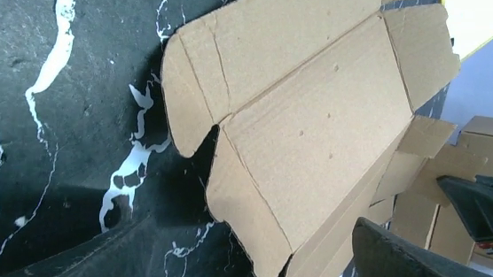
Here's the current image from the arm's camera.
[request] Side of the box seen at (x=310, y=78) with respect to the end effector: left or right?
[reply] Hmm, right.
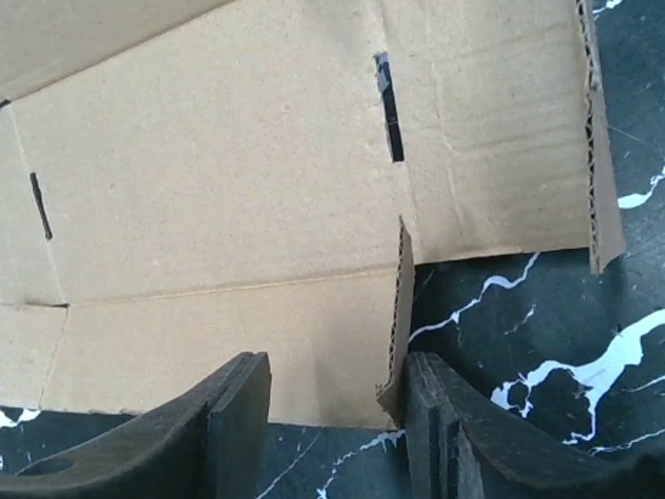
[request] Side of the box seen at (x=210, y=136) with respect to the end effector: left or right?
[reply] Hmm, left.
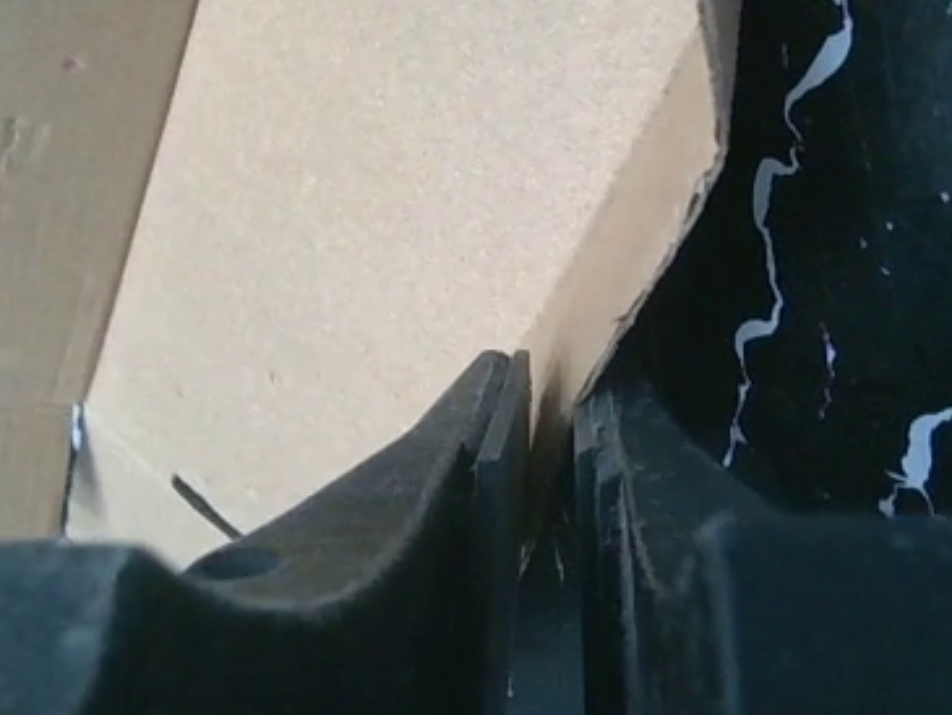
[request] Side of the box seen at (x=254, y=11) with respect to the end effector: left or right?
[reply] Hmm, left.
